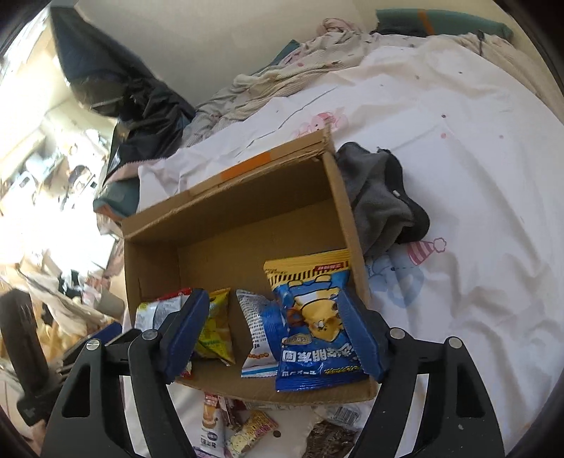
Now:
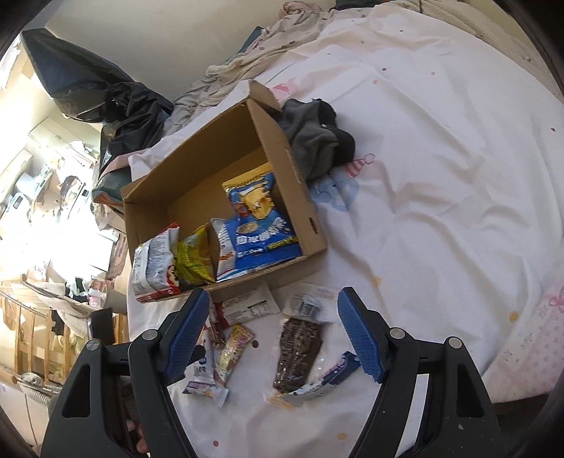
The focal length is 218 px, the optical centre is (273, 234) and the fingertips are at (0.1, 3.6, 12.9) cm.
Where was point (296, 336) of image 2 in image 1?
[328, 438]
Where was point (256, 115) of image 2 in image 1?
[339, 183]
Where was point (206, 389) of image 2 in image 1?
out of view
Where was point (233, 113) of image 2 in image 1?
[298, 168]
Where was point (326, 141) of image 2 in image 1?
[398, 218]
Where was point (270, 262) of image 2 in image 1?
[320, 384]
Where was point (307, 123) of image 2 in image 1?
[373, 184]
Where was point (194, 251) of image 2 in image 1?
[210, 321]
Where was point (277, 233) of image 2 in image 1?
[339, 357]
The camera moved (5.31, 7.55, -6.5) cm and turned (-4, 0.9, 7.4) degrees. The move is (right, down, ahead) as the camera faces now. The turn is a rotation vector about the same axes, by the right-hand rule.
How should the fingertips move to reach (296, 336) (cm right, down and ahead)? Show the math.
Same point in image 1: (328, 438)
Lens distortion: too large to triangulate
Depth ≈ 22.1 cm
Right of the camera ≈ 2.6 cm
Down from the camera ≈ 11.3 cm
Offset = (right, down, depth) − fingertips = (2.6, 11.3, 22.1) − (0.1, 3.6, 12.9) = (2.5, 7.7, 9.2) cm
Would closing now pinch that exact spot? no
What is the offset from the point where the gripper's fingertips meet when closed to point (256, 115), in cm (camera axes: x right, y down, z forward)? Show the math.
Same point in image 1: (339, 183)
Lens distortion: large, but it mostly cancels out here
Without the rotation = (339, 183) rotated by (4, -0.9, -7.4) degrees = (328, 159)
Disparity in x = 328 − 256 = 72 px
Pixels from centre = 328 − 273 = 55 px
Depth = (focal length × move right − pixels from centre × move ahead) / disparity = (218 × 5.31 − 55 × (-6.5)) / 72 = (1157.58 − (-357.5)) / 72 = 1515.08 / 72 = 21.0 cm
Right of the camera ≈ -1.8 cm
Down from the camera ≈ -12.9 cm
Offset = (right, down, depth) − fingertips = (-1.8, -12.9, 21.0) − (0.1, 3.6, 12.9) = (-1.9, -16.5, 8.1) cm
Would closing now pinch that exact spot? no
